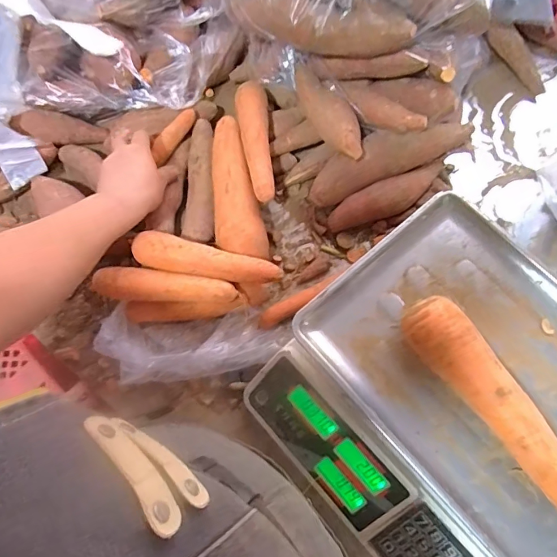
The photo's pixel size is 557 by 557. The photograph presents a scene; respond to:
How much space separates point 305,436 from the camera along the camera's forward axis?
465 millimetres

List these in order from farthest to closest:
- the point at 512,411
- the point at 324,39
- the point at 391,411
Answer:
the point at 324,39 > the point at 391,411 > the point at 512,411

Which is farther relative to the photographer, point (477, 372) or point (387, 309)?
point (387, 309)

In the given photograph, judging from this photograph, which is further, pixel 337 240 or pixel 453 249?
pixel 337 240

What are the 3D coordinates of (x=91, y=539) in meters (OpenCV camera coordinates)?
(-0.077, 0.108, 0.181)

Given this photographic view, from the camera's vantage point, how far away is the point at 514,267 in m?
0.462

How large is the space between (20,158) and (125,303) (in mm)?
258

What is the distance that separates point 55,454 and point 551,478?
0.370m

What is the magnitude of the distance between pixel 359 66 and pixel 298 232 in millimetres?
220

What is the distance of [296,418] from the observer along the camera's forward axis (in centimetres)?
46.7

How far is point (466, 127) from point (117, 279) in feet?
1.565

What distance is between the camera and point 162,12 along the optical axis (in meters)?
0.634

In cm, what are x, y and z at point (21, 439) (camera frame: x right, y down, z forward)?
(-11.0, 6.9, 19.0)

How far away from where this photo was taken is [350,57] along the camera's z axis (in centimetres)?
55.2

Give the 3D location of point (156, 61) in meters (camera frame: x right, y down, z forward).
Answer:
(-0.171, -0.302, 0.632)

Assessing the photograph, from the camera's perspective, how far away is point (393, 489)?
1.392 ft

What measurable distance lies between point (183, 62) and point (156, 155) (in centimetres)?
13.6

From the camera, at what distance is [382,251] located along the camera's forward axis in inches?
18.32

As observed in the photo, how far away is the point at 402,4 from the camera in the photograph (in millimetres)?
485

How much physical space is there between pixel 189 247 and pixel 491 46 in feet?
1.733

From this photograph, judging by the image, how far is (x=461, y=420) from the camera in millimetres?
411

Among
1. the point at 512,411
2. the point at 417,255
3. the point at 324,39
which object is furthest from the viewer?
the point at 324,39

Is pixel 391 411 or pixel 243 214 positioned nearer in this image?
pixel 391 411
